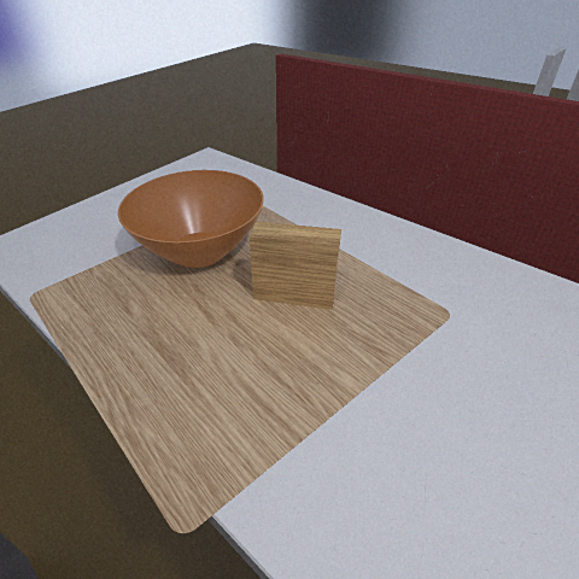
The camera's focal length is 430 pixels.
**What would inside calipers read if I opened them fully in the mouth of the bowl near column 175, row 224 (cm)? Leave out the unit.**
20

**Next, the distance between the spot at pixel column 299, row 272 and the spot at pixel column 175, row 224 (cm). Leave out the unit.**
25

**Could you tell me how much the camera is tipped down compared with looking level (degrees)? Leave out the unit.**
41

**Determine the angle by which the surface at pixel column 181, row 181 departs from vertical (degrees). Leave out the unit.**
24

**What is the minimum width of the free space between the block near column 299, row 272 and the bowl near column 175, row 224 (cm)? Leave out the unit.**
2

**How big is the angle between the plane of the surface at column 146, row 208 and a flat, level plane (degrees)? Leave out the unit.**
58

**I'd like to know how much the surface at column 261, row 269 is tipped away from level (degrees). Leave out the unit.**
90

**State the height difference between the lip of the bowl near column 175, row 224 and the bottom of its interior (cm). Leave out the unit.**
8

